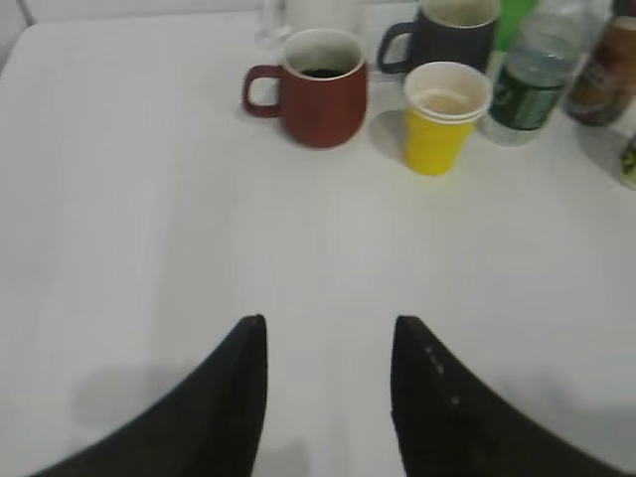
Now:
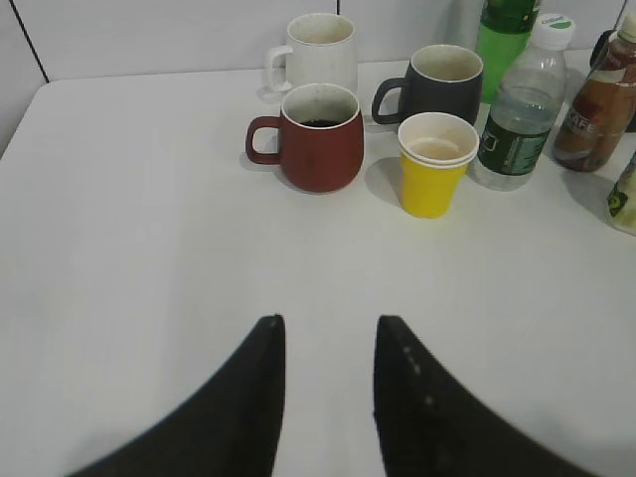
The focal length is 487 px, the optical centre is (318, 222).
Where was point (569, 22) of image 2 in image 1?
out of view
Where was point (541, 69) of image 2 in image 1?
[561, 14]
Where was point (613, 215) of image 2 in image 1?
[626, 172]
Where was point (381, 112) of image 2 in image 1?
[386, 60]
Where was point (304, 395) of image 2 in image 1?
[304, 358]
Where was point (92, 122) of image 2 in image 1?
[80, 69]
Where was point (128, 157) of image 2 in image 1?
[118, 108]
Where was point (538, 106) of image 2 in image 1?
[555, 56]
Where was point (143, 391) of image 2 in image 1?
[140, 353]
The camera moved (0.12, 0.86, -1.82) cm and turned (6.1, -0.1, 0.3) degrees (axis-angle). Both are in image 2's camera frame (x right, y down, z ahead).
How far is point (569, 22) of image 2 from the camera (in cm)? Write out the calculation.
Same point in image 1: out of view, so can't triangulate
Estimated depth: about 40.4 cm
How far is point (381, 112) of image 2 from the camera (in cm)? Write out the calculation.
Same point in image 1: (386, 60)
Lens distortion: small
Without the rotation = (386, 60) rotated by (-6.1, 0.1, -0.3) degrees = (384, 115)
Parallax in x = 384 - 381 = 3 px, too small to triangulate
Estimated depth: about 59.5 cm
